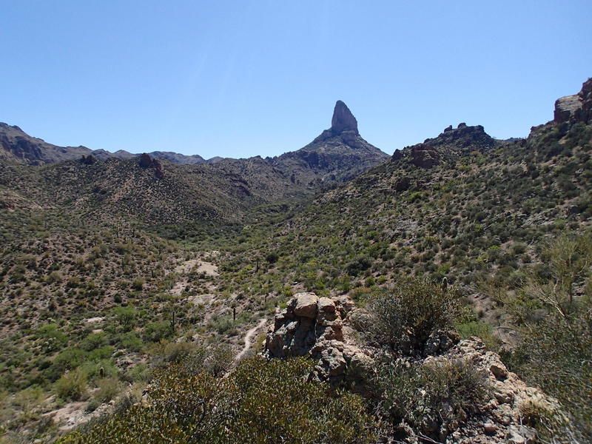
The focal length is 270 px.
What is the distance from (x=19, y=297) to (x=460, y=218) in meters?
38.3

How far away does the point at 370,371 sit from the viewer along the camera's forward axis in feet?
23.6

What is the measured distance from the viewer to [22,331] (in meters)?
19.1

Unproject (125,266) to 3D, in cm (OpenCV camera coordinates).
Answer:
(-1963, 515, 3152)

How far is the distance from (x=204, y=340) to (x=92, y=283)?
1672cm

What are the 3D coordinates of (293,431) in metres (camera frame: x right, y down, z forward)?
(-0.05, 3.84, 5.03)

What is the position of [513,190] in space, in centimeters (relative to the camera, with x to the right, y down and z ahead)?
(1927, -279, 2430)

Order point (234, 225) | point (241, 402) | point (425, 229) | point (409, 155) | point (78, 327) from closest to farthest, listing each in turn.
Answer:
point (241, 402)
point (78, 327)
point (425, 229)
point (409, 155)
point (234, 225)

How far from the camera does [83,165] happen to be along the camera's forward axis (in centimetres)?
6494

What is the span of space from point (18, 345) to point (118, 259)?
15647 mm

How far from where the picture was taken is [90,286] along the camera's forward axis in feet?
86.0

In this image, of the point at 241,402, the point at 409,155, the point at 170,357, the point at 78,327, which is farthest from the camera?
the point at 409,155

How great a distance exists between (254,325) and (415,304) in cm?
1281

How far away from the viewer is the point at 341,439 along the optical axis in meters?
5.19

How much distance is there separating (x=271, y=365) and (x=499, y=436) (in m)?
5.04

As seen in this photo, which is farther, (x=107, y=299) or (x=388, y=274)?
(x=107, y=299)

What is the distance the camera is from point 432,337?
8.43 meters

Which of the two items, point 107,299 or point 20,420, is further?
point 107,299

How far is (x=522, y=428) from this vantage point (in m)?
5.24

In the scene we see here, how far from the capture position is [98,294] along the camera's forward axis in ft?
84.4

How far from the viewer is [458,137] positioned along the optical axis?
229 feet

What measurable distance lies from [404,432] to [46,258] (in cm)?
3541

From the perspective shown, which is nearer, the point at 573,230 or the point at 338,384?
the point at 338,384
